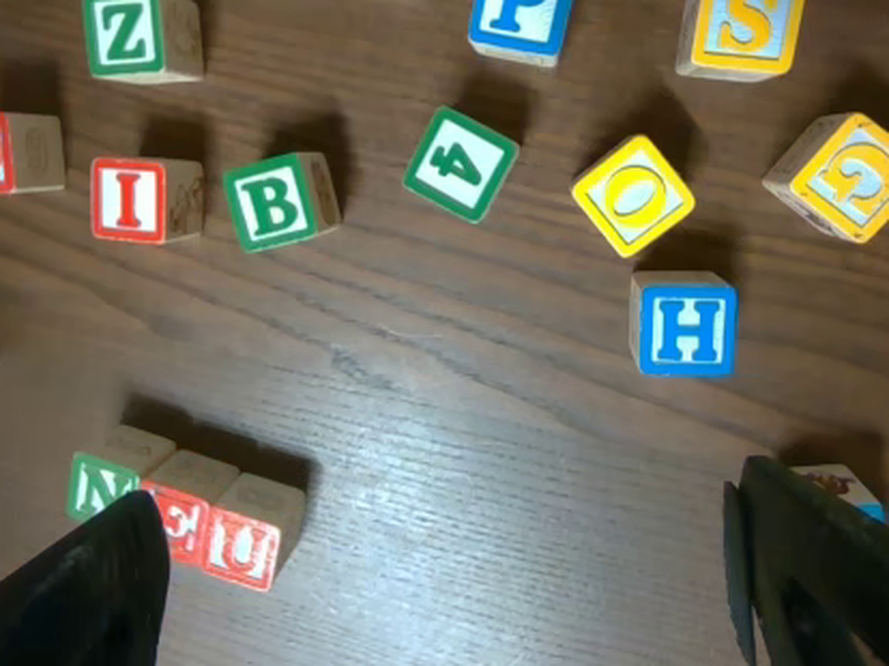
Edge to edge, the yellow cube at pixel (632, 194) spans 3.0 centimeters.
